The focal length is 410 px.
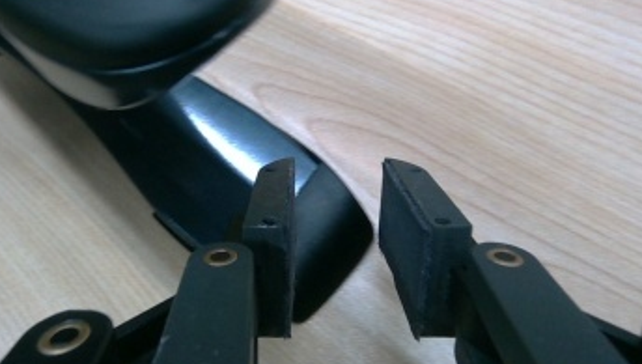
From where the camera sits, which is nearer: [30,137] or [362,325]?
[362,325]

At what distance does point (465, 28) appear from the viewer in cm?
16.6

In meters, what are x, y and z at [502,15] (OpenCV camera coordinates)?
(0.075, -0.069, 0.168)

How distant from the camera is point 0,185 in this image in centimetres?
15.3

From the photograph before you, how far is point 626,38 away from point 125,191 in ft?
0.650

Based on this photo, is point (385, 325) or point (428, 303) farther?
point (385, 325)

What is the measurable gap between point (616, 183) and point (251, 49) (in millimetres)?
143

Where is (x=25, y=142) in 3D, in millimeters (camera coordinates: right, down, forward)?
(-122, -16, 161)

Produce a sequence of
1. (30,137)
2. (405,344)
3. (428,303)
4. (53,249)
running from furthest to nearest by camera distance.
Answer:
(30,137) → (53,249) → (405,344) → (428,303)

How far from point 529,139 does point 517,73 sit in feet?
0.095

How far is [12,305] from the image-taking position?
0.434ft

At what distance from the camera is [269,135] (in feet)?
0.443

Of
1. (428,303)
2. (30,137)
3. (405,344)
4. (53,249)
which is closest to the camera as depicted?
(428,303)

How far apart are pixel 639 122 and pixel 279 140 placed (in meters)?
0.123

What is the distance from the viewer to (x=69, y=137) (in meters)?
0.161

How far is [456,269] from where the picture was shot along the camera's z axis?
0.239ft

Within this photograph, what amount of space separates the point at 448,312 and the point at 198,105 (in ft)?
0.353

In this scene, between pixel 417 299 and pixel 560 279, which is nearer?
pixel 417 299

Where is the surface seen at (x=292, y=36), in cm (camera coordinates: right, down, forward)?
(-1.3, -6.3, 17.3)

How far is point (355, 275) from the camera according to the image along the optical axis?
0.127 metres

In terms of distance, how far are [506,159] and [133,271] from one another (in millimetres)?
131

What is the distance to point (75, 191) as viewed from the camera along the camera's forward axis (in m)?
0.149

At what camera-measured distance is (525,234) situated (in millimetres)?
128
